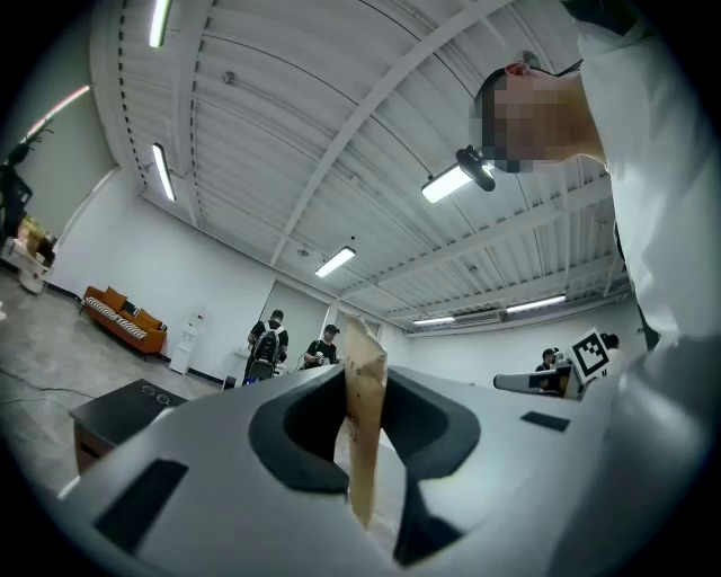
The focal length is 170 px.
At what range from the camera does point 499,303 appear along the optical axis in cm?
330.6

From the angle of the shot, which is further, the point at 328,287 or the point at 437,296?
the point at 328,287

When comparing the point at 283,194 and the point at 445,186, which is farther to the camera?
the point at 283,194

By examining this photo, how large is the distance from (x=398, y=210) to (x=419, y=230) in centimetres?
43.1

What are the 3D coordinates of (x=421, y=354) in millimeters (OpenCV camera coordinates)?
(1998, 2241, 5177)

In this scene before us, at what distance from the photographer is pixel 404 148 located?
1.282 m

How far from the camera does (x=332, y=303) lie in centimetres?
455.4

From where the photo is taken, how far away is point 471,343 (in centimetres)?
413.1

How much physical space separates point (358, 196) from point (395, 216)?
1.730 ft

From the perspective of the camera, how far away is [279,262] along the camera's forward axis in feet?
12.007

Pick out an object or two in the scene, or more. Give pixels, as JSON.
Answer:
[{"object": "tan packet", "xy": [366, 451]}]

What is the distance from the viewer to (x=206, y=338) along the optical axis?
8.333 ft

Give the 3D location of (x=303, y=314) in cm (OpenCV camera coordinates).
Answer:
(-140.8, 71.1, 403.1)

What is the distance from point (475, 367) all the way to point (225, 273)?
647.6 cm

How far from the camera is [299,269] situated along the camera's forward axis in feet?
12.730

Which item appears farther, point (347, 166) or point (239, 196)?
point (239, 196)

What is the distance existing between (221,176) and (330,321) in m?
3.822

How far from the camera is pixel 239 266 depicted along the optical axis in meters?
3.255
